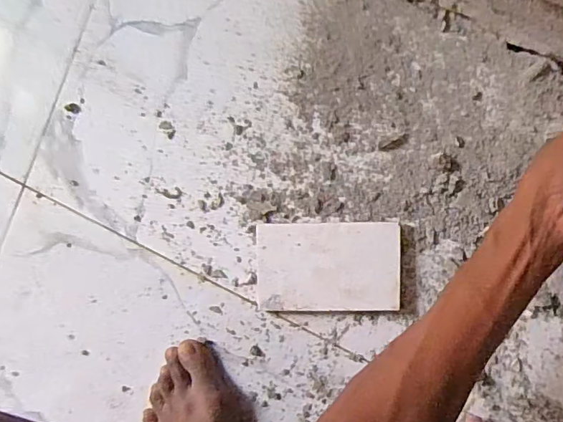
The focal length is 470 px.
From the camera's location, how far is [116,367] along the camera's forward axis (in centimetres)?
52.1

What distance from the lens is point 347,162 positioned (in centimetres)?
47.5

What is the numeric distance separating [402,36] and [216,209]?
9.84 inches

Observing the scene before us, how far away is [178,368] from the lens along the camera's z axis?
19.22 inches

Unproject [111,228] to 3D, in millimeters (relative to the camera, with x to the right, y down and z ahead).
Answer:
(-174, 22, 513)

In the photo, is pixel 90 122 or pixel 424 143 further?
pixel 90 122

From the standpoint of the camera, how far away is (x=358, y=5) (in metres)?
0.468

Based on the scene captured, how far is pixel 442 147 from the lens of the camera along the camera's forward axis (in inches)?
17.89

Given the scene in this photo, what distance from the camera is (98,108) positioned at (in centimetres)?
52.1

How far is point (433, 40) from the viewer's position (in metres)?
0.459

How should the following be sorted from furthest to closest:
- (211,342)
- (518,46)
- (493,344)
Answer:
(211,342) → (518,46) → (493,344)

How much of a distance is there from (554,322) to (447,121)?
8.83 inches

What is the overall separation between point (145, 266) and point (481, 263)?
0.340m

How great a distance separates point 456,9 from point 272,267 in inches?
11.76

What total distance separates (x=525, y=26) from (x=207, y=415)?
47.1cm

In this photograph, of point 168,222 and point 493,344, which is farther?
point 168,222

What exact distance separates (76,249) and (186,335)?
14.6 cm

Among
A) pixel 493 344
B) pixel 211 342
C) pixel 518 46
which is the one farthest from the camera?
pixel 211 342

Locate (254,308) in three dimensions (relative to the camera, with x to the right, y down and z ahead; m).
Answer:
(-0.026, 0.104, 0.490)

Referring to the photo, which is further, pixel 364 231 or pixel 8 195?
pixel 8 195

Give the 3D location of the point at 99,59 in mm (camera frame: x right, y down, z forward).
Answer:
(-182, -150, 523)

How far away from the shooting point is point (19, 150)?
1.744 feet

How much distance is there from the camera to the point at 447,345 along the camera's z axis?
0.302m
